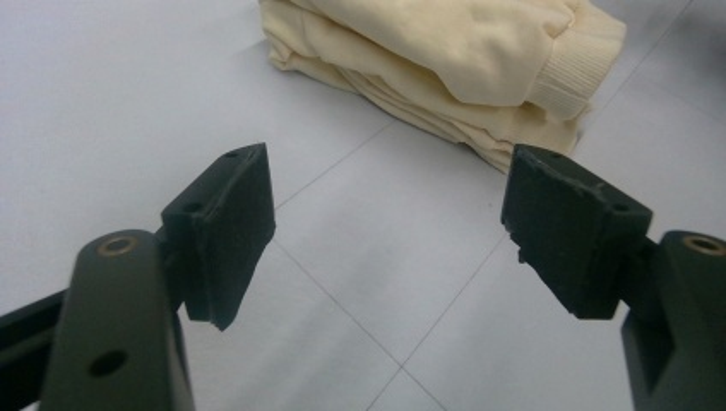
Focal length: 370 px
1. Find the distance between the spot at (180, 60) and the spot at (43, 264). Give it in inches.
5.5
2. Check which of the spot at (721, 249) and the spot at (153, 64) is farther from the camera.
spot at (153, 64)
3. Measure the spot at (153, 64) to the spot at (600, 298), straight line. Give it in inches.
9.9
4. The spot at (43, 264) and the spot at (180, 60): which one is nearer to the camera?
spot at (43, 264)
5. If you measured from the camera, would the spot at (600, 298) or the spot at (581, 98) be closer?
spot at (600, 298)
